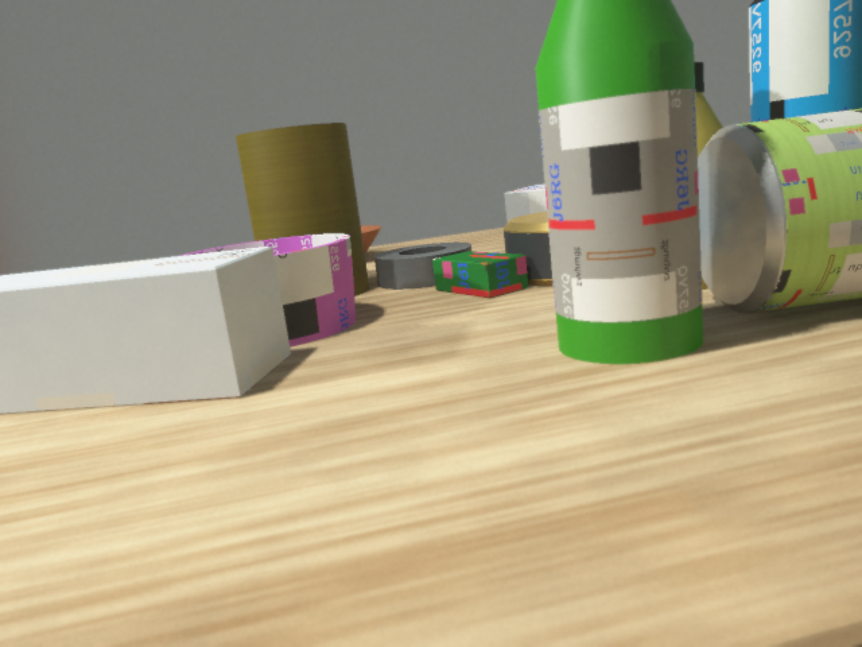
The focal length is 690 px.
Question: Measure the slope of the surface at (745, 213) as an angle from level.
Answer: 90 deg

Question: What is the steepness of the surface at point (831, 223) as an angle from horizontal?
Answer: 90 deg

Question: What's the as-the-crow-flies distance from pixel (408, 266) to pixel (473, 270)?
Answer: 6 centimeters

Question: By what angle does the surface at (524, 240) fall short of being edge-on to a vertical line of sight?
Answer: 0 deg

